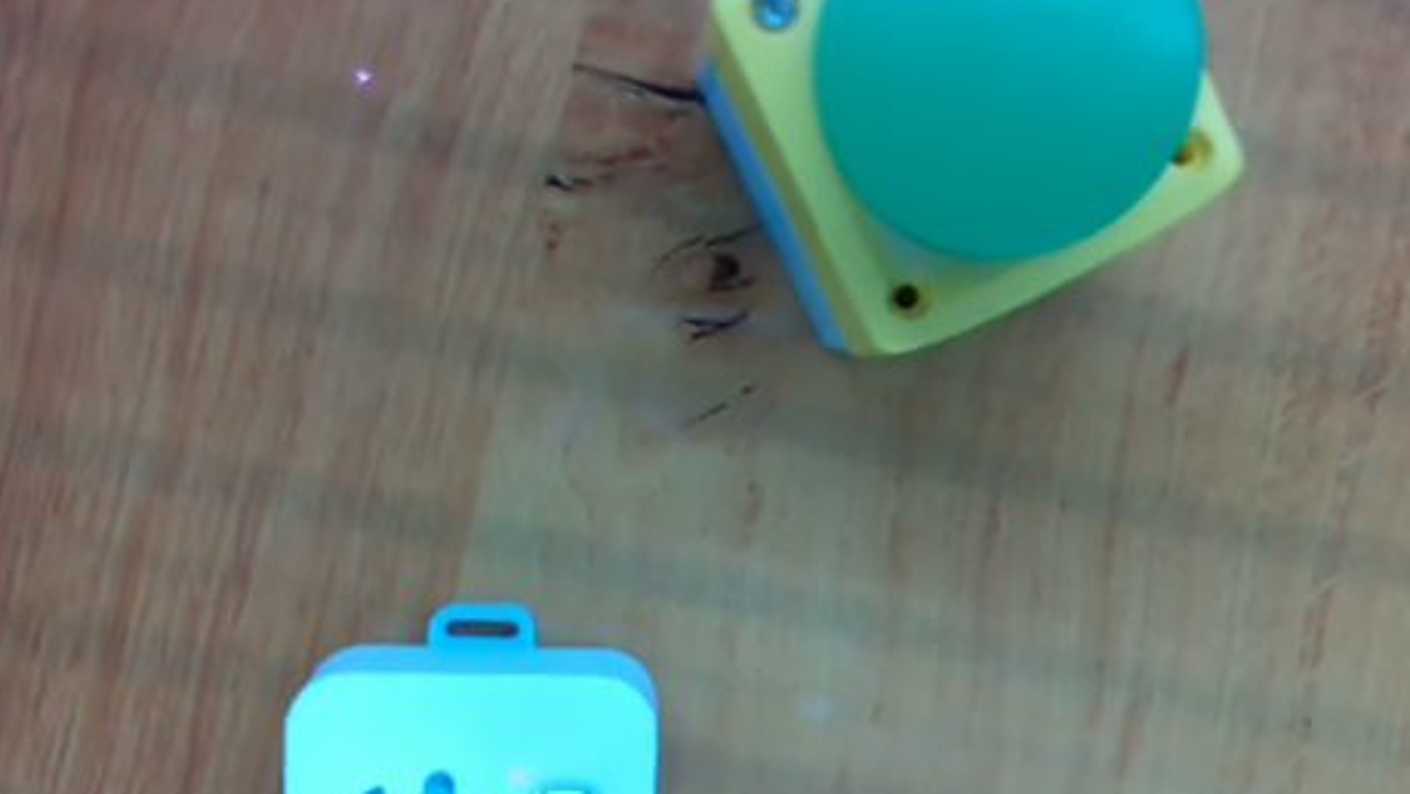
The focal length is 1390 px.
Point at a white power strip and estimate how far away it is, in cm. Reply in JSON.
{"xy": [472, 740], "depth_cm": 27.8}
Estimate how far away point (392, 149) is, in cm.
29.3
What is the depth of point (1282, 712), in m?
0.320
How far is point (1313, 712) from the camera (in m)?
0.321
